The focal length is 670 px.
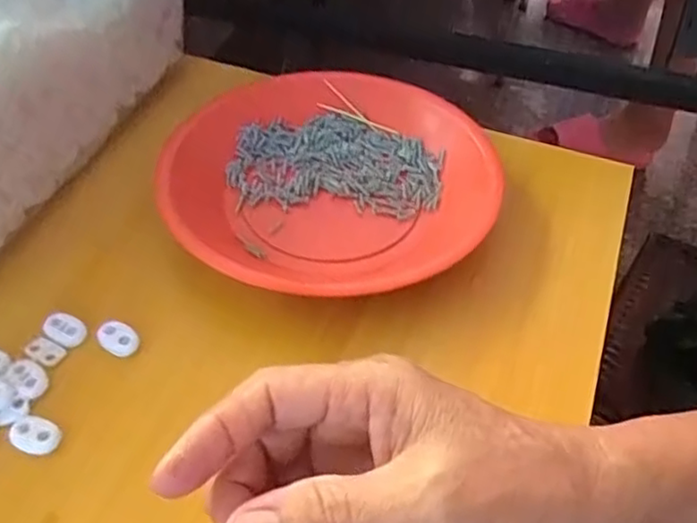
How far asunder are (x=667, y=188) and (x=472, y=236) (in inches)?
39.81

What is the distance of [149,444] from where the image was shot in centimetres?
30.3

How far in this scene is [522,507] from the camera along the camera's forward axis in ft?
0.68

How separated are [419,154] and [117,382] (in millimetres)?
226

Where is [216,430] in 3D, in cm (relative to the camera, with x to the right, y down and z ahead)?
(-4.2, 5.4, 21.6)

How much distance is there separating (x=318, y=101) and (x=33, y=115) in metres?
0.18

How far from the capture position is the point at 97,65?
0.39 metres

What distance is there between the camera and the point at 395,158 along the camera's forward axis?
428 mm

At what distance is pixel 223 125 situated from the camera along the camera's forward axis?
428 millimetres

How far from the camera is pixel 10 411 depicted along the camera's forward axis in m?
0.30

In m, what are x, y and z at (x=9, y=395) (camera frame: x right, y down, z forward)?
(-0.154, 0.061, 0.304)

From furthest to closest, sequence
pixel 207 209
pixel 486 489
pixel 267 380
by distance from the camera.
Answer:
pixel 207 209
pixel 267 380
pixel 486 489

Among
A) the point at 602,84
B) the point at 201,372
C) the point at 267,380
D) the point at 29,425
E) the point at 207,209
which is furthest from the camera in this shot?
the point at 602,84

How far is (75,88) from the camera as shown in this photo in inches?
14.89

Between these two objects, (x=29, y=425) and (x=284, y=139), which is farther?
(x=284, y=139)

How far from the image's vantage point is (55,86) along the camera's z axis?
1.186 feet

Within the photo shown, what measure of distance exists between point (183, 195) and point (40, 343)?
0.10m

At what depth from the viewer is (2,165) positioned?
339 mm

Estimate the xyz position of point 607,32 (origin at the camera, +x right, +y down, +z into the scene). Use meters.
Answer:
(0.664, -0.585, 1.711)

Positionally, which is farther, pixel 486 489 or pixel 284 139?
pixel 284 139

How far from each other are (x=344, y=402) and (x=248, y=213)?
196 millimetres

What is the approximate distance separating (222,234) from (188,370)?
0.08m

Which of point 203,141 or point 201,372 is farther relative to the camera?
point 203,141
